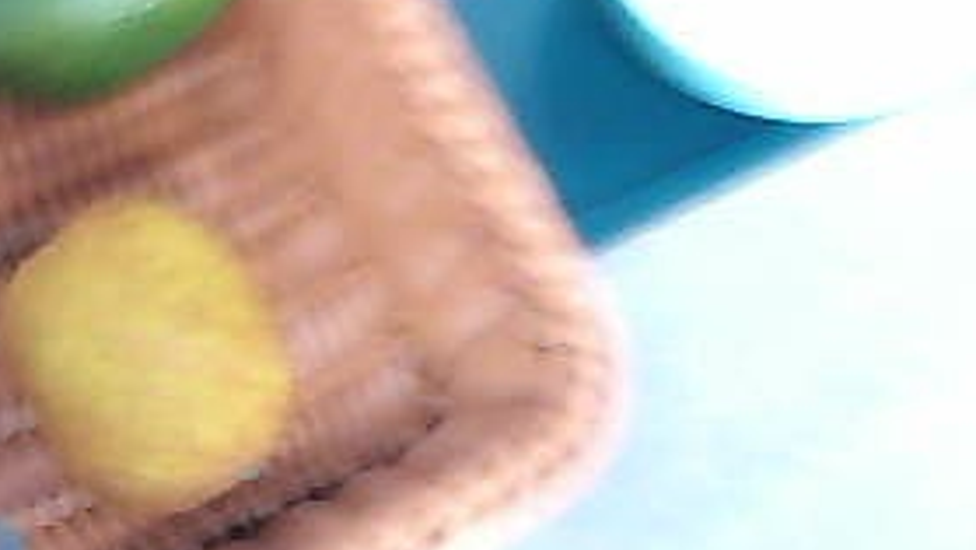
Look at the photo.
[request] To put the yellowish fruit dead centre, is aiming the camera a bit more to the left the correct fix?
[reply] yes
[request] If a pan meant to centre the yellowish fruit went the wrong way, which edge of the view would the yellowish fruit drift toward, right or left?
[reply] left
